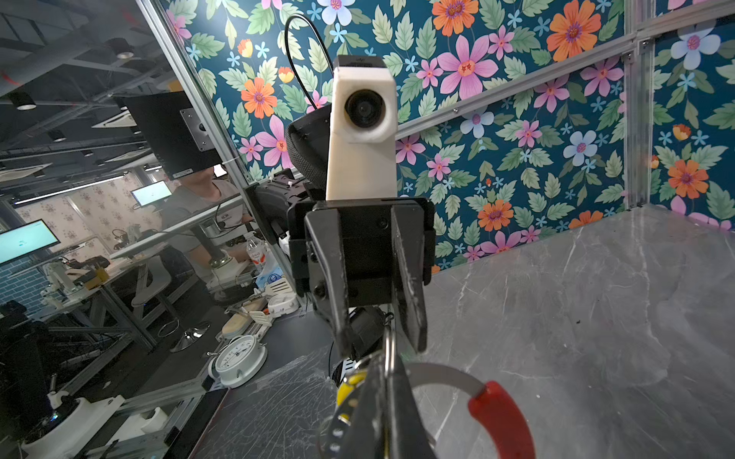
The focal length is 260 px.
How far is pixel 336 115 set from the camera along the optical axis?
0.147 m

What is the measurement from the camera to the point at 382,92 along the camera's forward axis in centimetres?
14.2

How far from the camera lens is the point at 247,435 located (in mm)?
507

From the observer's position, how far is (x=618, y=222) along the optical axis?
26.11 inches

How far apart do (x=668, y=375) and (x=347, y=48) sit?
81.4 centimetres

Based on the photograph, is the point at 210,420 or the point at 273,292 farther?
the point at 273,292

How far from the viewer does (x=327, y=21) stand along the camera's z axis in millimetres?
602

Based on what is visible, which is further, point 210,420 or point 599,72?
point 599,72

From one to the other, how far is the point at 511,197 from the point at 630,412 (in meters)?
0.515

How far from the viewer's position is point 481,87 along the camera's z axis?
0.651m

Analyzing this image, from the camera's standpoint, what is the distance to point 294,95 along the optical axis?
65.3cm

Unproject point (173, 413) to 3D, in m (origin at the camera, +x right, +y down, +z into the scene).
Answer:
(-0.515, 0.438, 0.626)

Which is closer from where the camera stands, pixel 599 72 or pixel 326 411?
pixel 326 411

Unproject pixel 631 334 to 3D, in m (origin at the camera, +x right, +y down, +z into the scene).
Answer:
(0.404, 0.175, 0.423)

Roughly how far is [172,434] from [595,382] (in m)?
0.823

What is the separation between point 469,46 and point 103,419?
1.257 meters

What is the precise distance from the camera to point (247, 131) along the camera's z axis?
67.8 cm

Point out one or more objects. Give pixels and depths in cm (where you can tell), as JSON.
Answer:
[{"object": "white clock", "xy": [238, 358], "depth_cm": 64.3}, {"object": "grey hoop", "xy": [441, 375]}]
